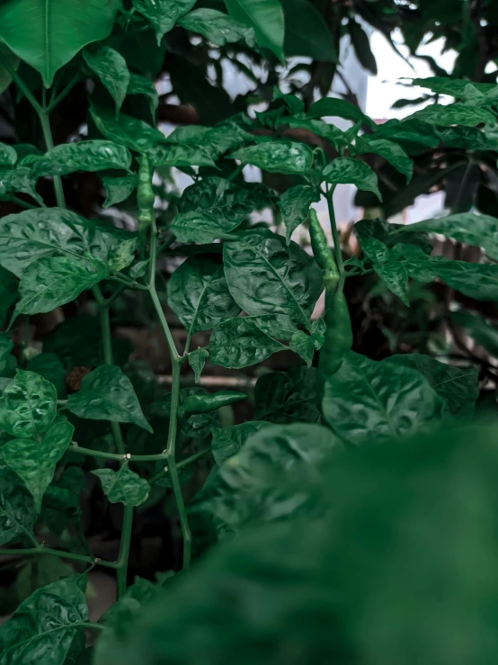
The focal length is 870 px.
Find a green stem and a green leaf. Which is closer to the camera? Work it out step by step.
Green stem: at (335, 238), depth ≈ 48.0 cm
Green leaf: at (378, 401), depth ≈ 35.0 cm
Compare the depths: 35.0 < 48.0
Answer: green leaf
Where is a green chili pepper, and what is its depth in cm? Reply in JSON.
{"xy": [145, 196], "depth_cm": 47.7}
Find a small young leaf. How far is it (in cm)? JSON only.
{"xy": [277, 157], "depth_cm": 47.6}
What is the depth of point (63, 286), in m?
0.453
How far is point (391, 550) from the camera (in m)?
0.241
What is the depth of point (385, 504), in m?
0.245
